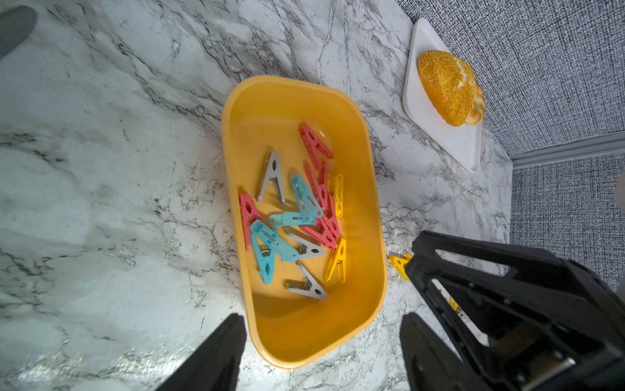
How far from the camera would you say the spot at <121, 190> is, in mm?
179 mm

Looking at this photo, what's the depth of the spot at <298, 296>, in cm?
25.9 cm

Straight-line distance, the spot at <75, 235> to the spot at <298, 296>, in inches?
8.0 in

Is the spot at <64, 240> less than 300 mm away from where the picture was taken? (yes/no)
Yes

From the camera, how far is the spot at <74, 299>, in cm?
16.1 cm

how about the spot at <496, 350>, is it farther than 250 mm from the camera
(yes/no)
No

